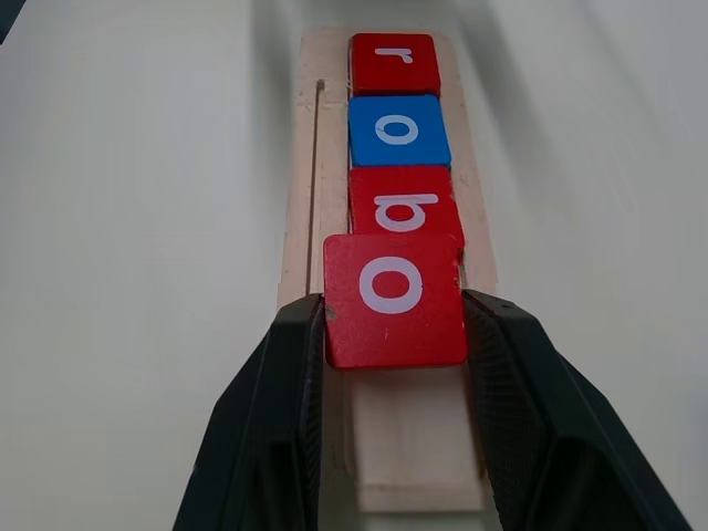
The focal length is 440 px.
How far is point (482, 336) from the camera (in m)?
0.09
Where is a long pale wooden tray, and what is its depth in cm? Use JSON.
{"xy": [396, 425], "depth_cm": 9.6}
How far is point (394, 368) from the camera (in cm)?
8.7
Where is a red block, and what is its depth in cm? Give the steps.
Location: (394, 314)
Endpoints: (326, 303), (460, 297)
Span in pixels = sqrt((460 - 326)^2 + (303 - 297)^2) = 134 px
Physical span: about 2.8 cm
Distance from the camera = focal length * physical span / span in pixels = 440 * 2.8 / 134 = 9.2 cm
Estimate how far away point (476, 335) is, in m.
0.09
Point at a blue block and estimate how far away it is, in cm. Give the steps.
Location: (396, 144)
Endpoints: (350, 130), (445, 130)
Span in pixels = 445 - 350 = 95 px
Physical span: about 2.7 cm
Distance from the camera = focal length * physical span / span in pixels = 440 * 2.7 / 95 = 12.5 cm
